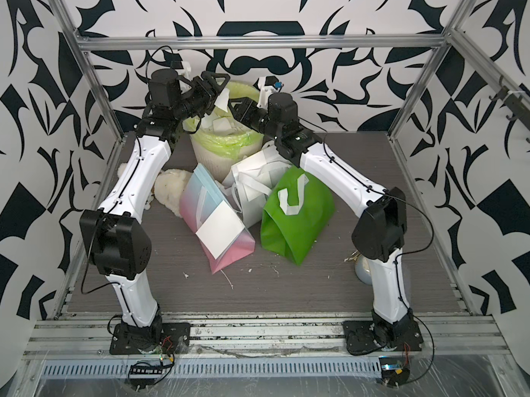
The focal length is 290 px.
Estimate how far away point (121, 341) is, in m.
0.744
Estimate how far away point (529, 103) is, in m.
0.675
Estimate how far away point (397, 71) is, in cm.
107.6
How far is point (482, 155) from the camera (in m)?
0.826
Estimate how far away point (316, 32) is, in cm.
96.0
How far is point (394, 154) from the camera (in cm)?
121.3
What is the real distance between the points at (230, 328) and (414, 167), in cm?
92.9
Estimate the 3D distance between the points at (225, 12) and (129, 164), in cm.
61.3
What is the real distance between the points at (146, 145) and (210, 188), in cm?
26.0
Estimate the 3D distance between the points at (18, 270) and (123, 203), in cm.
45.8
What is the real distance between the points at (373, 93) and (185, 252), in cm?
91.9
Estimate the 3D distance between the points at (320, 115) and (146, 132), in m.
0.842
